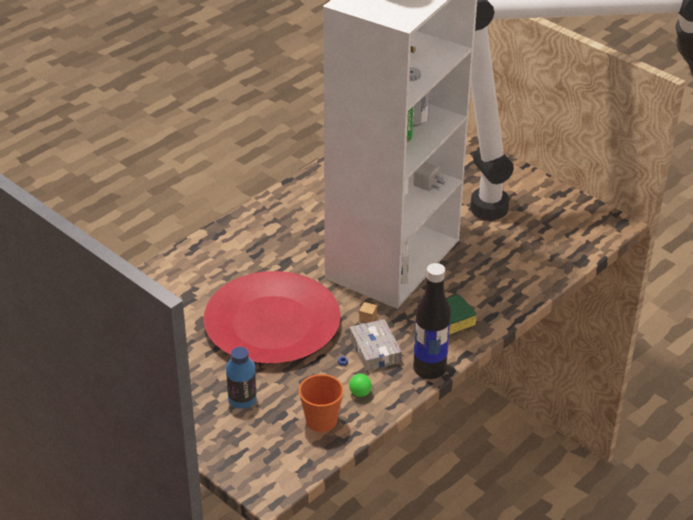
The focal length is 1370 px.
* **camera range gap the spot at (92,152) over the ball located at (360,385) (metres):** 1.81
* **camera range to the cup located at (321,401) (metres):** 2.36
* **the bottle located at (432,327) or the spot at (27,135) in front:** bottle located at (432,327)
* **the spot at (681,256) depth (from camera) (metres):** 3.82
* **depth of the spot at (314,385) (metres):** 2.34
